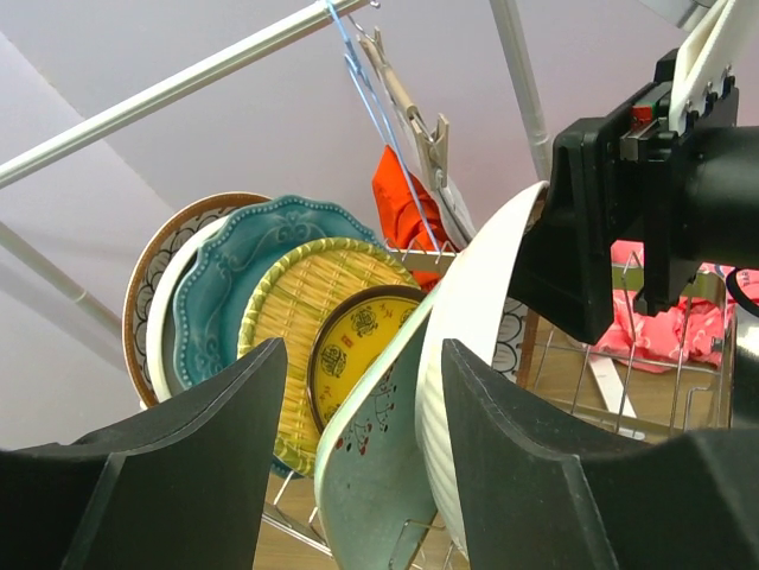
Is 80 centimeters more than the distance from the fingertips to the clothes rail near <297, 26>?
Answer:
Yes.
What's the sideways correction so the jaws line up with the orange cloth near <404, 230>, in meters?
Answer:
Looks like 0.033 meters to the right.
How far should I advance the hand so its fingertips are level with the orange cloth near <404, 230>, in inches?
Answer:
12.5 inches along the approach axis.
